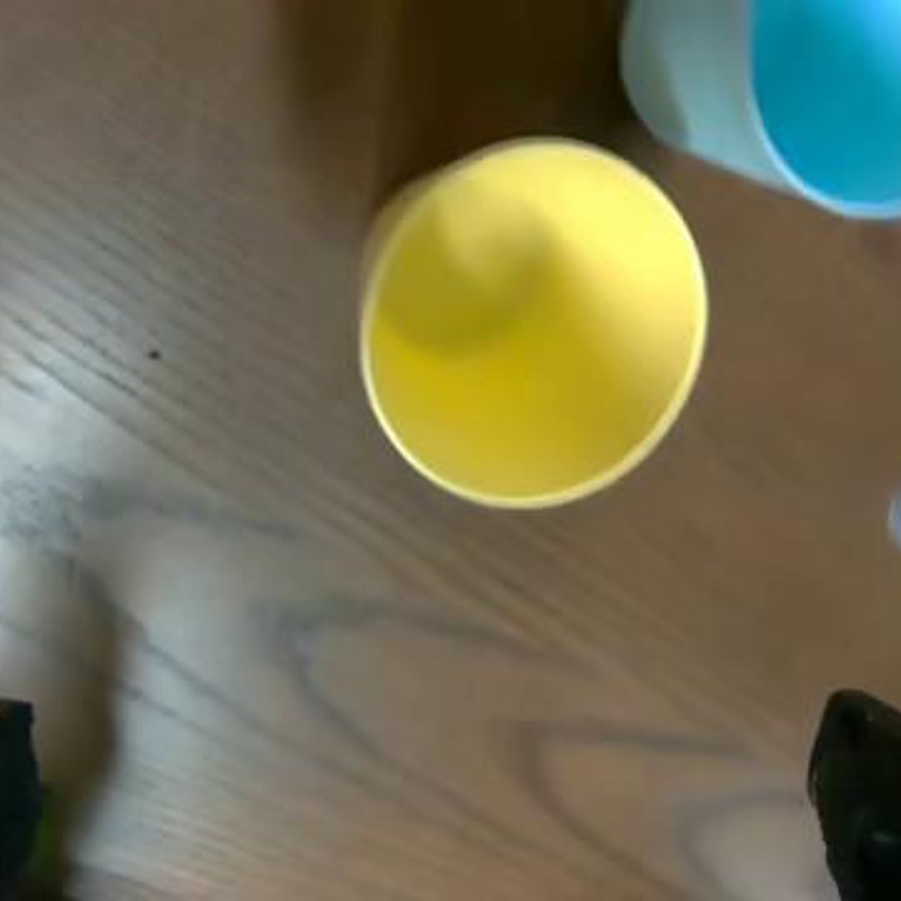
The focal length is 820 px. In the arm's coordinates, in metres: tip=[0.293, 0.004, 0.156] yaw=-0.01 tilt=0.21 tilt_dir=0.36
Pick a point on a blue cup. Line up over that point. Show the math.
Blue cup: pixel (867, 101)
Going straight down, the gripper lands at: (297, 359)
Offset right in the image ~ 0.141 m
Offset up in the image ~ 0.073 m
Image right, in the arm's axes = (cos(yaw), sin(yaw)) = (cos(-0.01), sin(-0.01)) = (1.000, -0.010)
Image up, in the arm's axes = (-sin(yaw), cos(yaw)) = (0.010, 1.000)
Move = offset right * image right + offset up * image up = 0.141 * (1.000, -0.010) + 0.073 * (0.010, 1.000) = (0.142, 0.072) m
Goal = tip + move = (0.293, 0.004) + (0.142, 0.072) = (0.435, 0.076) m
Length of the move = sqrt(0.142**2 + 0.072**2) = 0.159 m
Already lined up (within 0.02 m)? 0.159 >= 0.02, so no
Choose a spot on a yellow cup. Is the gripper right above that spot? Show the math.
Yellow cup: pixel (534, 326)
Going straight down, the gripper lands at: (297, 359)
Offset right in the image ~ 0.069 m
Offset up in the image ~ 0.012 m
Image right, in the arm's axes = (cos(yaw), sin(yaw)) = (cos(-0.01), sin(-0.01)) = (1.000, -0.010)
Image up, in the arm's axes = (-sin(yaw), cos(yaw)) = (0.010, 1.000)
Move = offset right * image right + offset up * image up = 0.069 * (1.000, -0.010) + 0.012 * (0.010, 1.000) = (0.069, 0.011) m
Goal = tip + move = (0.293, 0.004) + (0.069, 0.011) = (0.362, 0.015) m
Length of the move = sqrt(0.069**2 + 0.011**2) = 0.070 m
Lined up (within 0.02 m)? 0.070 >= 0.02, so no
